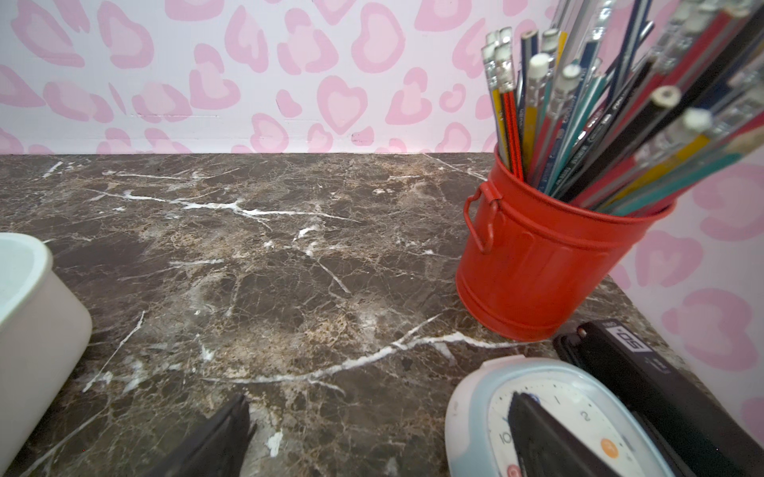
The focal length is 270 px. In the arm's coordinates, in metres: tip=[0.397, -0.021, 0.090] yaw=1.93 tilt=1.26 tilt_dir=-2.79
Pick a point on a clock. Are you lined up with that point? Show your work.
Clock: pixel (475, 404)
Where the gripper would land if lowered vertically: (377, 445)
Offset right in the picture ≈ 0.051 m
Offset up in the picture ≈ 0.012 m
Picture right, in the arm's axes = (cos(yaw), sin(yaw)) = (cos(1.93), sin(1.93)) = (-0.352, 0.936)
Picture up, in the arm's axes = (-sin(yaw), cos(yaw)) = (-0.936, -0.352)
Move = offset right · picture right + offset up · picture up = 0.051 · (-0.352, 0.936) + 0.012 · (-0.936, -0.352) = (-0.029, 0.044) m
Goal = tip + move = (0.397, -0.021) + (-0.029, 0.044) = (0.368, 0.023) m
Length of the move = √((-0.029)² + 0.044²) = 0.053 m
Lined up (within 0.02 m)? 0.053 ≥ 0.02, so no
